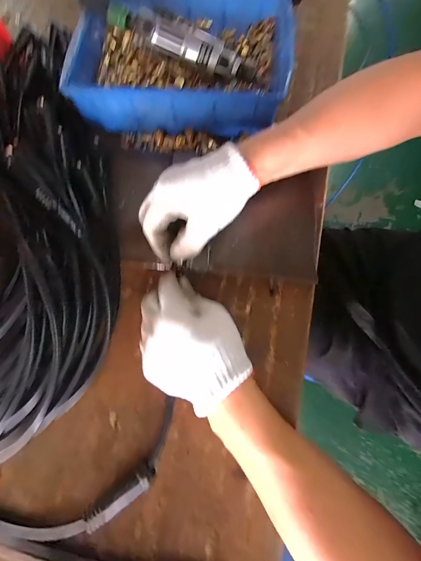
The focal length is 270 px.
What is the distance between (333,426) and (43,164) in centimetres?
112.9

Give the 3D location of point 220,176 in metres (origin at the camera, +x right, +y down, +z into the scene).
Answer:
(0.009, -0.108, 0.262)

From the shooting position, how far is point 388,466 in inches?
38.14

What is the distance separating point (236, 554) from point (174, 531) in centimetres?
6.2

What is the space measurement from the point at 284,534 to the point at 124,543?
155 millimetres

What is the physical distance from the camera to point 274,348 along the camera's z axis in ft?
1.086

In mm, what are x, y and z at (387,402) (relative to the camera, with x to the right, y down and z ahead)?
(256, 171, 421)

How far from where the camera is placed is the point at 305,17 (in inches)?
17.30

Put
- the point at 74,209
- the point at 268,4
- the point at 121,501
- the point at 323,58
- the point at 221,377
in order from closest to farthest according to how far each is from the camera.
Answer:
the point at 221,377 → the point at 121,501 → the point at 74,209 → the point at 268,4 → the point at 323,58

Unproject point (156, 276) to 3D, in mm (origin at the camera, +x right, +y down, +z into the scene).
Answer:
(-71, -10, 349)

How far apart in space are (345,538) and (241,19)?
2.027 ft

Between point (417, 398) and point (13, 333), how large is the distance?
506 mm

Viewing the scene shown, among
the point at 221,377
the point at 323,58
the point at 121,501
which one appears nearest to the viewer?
the point at 221,377

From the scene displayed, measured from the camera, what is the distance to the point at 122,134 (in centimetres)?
38.5

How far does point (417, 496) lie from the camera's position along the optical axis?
0.948 m

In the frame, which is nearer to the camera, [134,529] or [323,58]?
[134,529]

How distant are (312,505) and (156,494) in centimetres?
15.3

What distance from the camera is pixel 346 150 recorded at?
1.003 feet

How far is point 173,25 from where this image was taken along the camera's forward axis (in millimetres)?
324

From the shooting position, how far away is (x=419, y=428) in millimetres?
402

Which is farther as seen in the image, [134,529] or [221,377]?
[134,529]

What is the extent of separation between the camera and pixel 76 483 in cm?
29.8

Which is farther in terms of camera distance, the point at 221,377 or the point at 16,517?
the point at 16,517
